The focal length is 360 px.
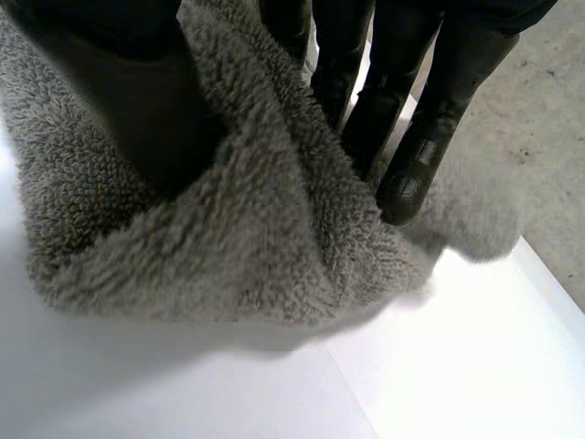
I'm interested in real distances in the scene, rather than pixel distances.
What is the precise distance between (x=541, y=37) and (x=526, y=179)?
20.8 cm

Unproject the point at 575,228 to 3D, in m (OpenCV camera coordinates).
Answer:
(0.424, 0.017, 0.528)

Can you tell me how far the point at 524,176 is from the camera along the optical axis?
0.560 meters

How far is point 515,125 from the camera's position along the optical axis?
0.559 metres

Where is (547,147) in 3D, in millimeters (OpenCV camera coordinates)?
(389, -104, 537)

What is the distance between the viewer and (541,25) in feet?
1.721

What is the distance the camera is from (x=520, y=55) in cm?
54.4

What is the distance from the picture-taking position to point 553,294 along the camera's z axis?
1.619 ft

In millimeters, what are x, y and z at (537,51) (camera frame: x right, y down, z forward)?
(369, -246, 532)

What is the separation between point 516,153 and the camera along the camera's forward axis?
0.563 metres

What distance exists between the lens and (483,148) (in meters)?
0.591

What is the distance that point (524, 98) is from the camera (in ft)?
1.798

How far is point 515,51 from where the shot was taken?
1.796 ft
